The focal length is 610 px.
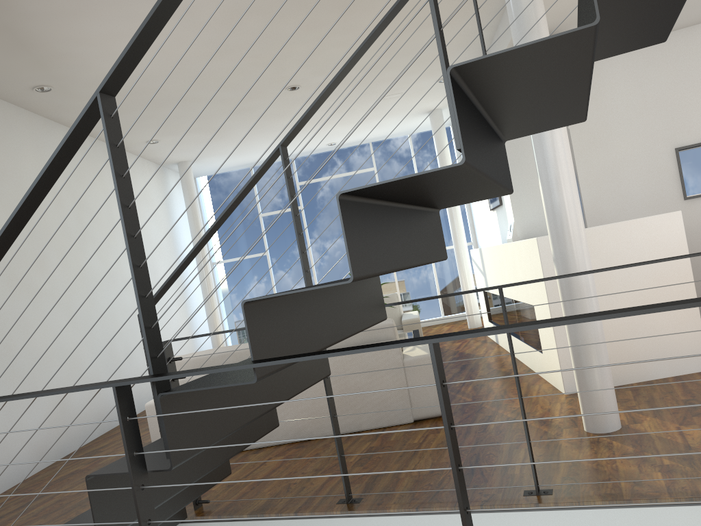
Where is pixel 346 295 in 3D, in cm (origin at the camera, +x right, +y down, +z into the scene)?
(-1, 5, 177)

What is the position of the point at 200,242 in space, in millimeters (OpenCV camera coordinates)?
(-560, -137, 2260)

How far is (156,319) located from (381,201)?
0.57m

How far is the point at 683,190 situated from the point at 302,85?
3096 mm

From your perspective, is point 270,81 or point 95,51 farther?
point 270,81

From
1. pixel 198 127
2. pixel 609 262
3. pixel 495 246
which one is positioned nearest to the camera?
pixel 609 262

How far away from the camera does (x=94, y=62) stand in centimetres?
374

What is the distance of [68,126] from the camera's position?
4.84 m

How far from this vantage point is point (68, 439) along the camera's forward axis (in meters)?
4.08

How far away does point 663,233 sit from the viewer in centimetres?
315

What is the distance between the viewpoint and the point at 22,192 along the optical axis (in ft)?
13.4

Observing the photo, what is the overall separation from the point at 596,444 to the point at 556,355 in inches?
35.2

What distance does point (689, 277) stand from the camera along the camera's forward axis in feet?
10.3

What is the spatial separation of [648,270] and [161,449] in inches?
104

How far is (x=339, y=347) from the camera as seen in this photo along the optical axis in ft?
10.8

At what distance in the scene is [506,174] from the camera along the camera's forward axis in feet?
5.79

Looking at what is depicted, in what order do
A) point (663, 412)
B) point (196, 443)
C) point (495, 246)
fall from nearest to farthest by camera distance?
point (196, 443)
point (663, 412)
point (495, 246)

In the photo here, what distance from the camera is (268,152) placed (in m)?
7.11

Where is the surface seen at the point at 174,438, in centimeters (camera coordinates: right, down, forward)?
(-39, 35, 133)

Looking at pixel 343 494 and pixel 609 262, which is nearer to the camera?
pixel 343 494

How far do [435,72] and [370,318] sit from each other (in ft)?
12.8

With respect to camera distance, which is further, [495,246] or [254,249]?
[254,249]

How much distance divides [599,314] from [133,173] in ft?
18.8
